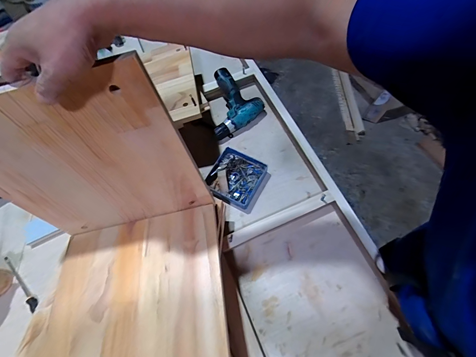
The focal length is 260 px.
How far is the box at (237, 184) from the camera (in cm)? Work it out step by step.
Edge pixels: (213, 165), (261, 191)
Actual size across the view ≈ 15.3 cm
Size in pixels = sqrt((261 - 213)^2 + (191 - 165)^2) = 55 px
Depth = focal length * actual size / size in pixels = 260 * 15.3 / 55 = 72.3 cm
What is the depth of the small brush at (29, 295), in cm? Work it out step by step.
Edge pixels: (7, 256), (35, 311)
Actual size across the view ≈ 15.5 cm
Size in pixels = sqrt((35 - 7)^2 + (311 - 256)^2) = 62 px
Depth = focal length * actual size / size in pixels = 260 * 15.5 / 62 = 65.0 cm
